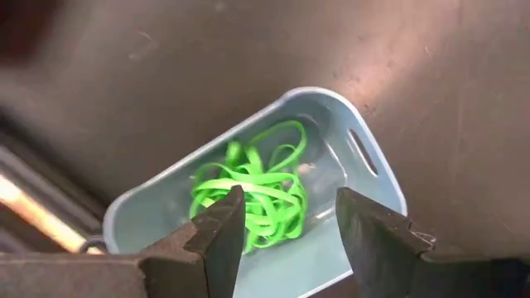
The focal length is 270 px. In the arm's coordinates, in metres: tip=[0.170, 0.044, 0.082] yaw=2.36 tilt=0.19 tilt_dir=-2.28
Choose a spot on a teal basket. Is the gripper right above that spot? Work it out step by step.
Teal basket: at (364, 149)
Spot straight below the gripper: (283, 162)
Gap right in the picture ≈ 0.052 m
Gap up in the picture ≈ 0.010 m
Picture right, in the arm's axes = (cos(yaw), sin(yaw)) = (cos(2.36), sin(2.36)) = (-0.710, 0.704)
Picture up, in the arm's axes = (-sin(yaw), cos(yaw)) = (-0.704, -0.710)
Move = gap right × picture right + gap up × picture up = 0.052 × (-0.710, 0.704) + 0.010 × (-0.704, -0.710) = (-0.044, 0.030) m
New position = tip + move = (0.170, 0.044) + (-0.044, 0.030) = (0.126, 0.074) m
Length of the move = √((-0.044)² + 0.030²) = 0.053 m
Lined up (within 0.02 m)? 0.053 ≥ 0.02, so no
